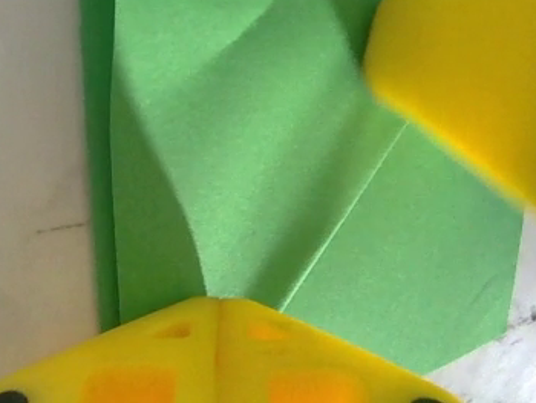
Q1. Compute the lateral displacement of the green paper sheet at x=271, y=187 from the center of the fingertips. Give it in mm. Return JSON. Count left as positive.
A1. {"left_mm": -8}

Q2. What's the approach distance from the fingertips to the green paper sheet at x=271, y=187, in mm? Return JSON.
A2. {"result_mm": 8}

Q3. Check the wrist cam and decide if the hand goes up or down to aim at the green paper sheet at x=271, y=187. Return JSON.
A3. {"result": "up"}

